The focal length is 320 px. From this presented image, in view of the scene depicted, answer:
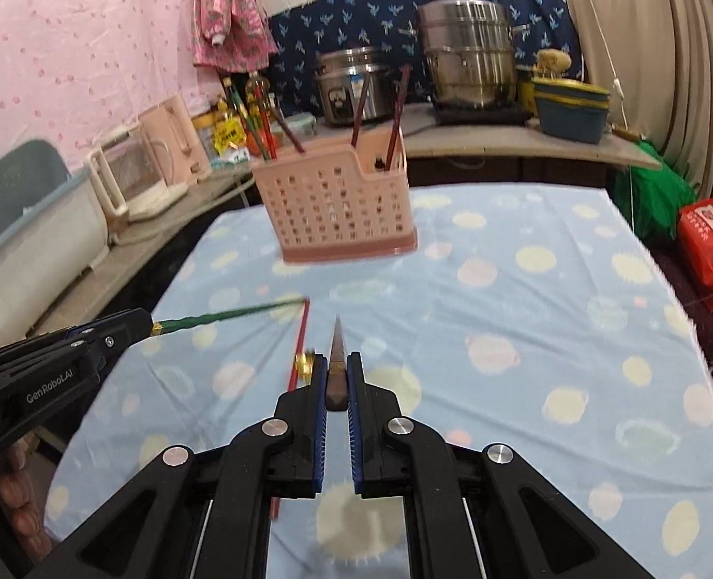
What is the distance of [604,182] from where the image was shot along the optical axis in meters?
0.65

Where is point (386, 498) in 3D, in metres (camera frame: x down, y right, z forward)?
(0.142, 0.023, 0.185)

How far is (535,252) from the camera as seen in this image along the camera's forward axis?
34.7 centimetres

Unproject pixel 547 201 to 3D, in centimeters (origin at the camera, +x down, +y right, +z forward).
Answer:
(-14.0, 30.8, 43.7)

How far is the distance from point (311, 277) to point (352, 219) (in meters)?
0.09

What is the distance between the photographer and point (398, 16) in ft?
2.75

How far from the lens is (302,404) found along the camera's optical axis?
3.45 inches

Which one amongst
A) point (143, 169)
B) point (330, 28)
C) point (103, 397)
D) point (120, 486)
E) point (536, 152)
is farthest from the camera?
point (330, 28)

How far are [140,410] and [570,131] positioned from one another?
968 mm

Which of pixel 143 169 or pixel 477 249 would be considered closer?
pixel 477 249

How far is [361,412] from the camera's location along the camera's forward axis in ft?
0.27

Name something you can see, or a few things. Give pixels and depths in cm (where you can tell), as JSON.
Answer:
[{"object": "dark brown chopstick", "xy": [337, 352]}, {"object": "red chopstick", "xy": [301, 342], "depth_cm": 31.8}]

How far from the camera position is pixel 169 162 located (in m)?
0.66

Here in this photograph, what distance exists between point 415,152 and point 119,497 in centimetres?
72.5

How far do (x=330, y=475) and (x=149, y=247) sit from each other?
0.48m

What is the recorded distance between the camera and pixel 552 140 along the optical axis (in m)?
0.61

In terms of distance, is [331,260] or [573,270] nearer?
[573,270]

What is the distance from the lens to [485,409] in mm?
221
